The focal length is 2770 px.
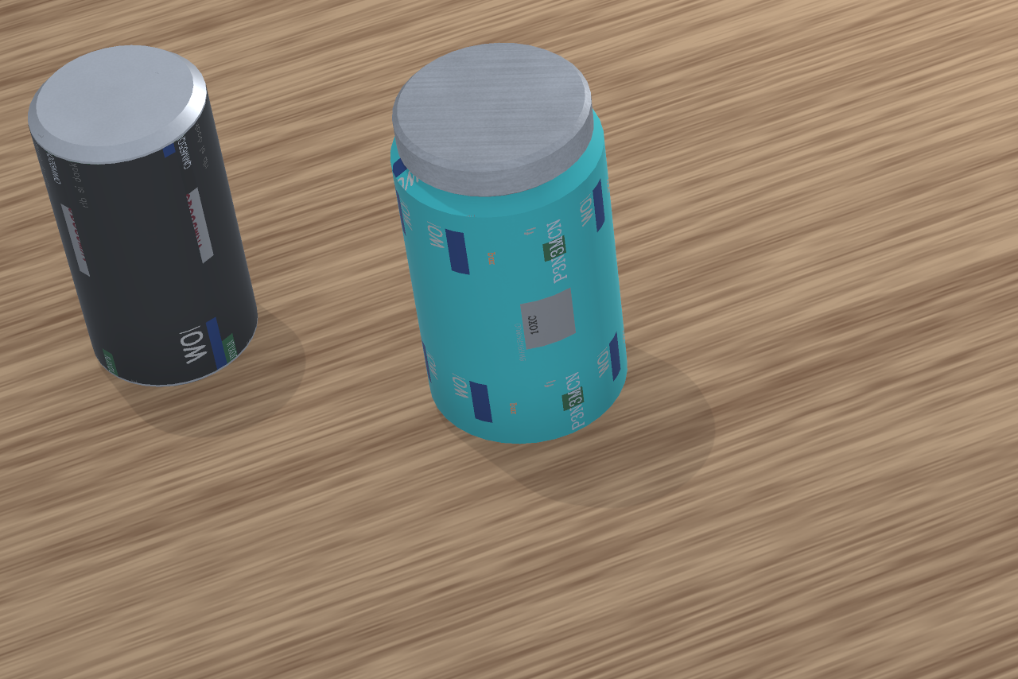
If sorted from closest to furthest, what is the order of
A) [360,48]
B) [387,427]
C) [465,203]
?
[465,203]
[387,427]
[360,48]

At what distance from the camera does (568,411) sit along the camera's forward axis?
1.015 m

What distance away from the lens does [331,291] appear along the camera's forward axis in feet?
3.614

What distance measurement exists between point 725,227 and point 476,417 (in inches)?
5.89

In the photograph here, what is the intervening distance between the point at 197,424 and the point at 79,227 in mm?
92

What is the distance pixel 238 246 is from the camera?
1.055 m

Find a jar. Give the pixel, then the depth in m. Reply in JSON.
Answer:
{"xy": [510, 242], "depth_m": 0.952}

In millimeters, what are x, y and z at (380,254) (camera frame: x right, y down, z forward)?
(-52, -34, 1114)

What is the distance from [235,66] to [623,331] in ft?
0.890

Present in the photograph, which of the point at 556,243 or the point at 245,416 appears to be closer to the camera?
the point at 556,243

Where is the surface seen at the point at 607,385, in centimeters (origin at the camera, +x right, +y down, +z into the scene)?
(3.6, 1.7, 102.3)

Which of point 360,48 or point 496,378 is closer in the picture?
point 496,378

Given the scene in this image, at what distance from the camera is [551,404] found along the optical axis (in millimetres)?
1009

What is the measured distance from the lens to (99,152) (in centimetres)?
98.8

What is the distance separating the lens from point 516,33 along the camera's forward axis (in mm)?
1209

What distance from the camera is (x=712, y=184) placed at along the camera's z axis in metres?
1.124

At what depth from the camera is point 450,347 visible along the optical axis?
100.0 centimetres

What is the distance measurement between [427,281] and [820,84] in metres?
0.255
